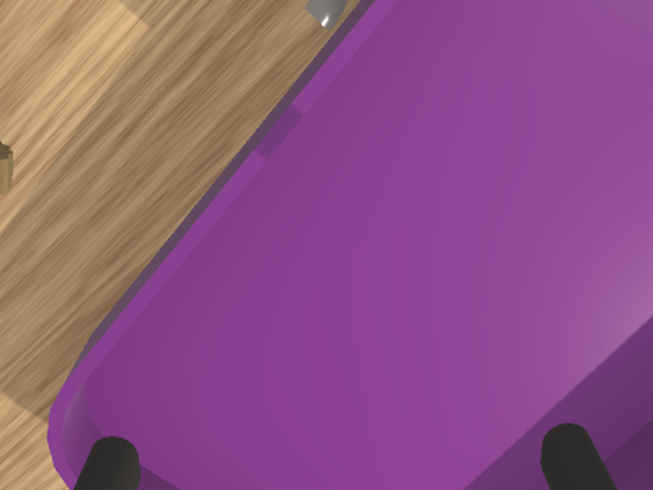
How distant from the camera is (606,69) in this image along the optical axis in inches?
7.94

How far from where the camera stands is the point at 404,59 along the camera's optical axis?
200 millimetres

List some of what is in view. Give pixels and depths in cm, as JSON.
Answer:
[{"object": "tray", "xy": [485, 260], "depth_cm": 22.1}]

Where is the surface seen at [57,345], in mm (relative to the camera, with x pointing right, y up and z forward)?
(-78, -29, 234)

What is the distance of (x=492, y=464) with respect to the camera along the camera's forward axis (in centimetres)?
24.7

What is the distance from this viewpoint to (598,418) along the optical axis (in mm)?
241

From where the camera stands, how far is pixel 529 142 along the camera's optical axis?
0.209 m

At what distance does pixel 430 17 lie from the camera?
7.73 inches

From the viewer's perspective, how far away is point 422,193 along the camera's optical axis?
0.214 metres

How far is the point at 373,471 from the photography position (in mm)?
248

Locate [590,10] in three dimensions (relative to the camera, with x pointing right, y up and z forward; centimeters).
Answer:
(6.5, 5.8, 19.6)
